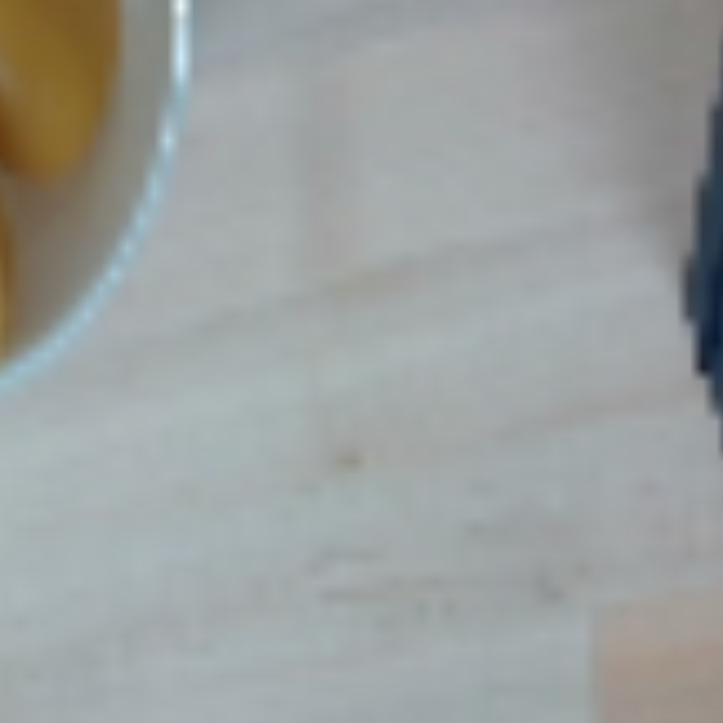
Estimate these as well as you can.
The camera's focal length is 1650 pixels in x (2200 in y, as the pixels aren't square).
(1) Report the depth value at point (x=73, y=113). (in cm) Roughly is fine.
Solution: 31 centimetres.
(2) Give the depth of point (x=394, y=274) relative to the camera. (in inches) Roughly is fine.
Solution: 14 inches.
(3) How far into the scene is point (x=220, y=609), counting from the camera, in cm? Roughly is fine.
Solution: 38 centimetres.
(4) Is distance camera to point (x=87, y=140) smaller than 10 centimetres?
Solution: No.
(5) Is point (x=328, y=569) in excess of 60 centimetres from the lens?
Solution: No.
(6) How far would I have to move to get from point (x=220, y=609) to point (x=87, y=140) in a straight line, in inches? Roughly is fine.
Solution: 4 inches.
